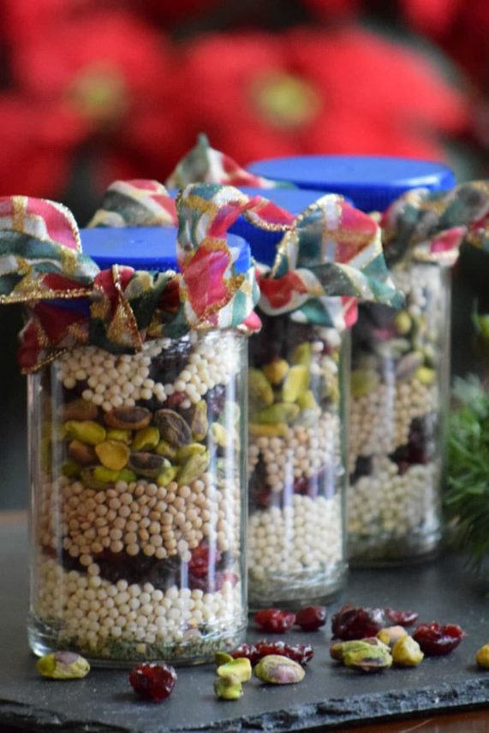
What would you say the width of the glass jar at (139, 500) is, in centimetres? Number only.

6.1

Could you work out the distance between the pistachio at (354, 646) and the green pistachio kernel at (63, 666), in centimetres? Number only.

8.5

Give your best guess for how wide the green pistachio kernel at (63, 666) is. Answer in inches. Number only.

0.3

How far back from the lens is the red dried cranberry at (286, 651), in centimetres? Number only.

68.5

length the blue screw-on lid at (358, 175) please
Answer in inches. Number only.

2.8

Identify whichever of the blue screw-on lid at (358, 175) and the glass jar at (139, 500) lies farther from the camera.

blue screw-on lid

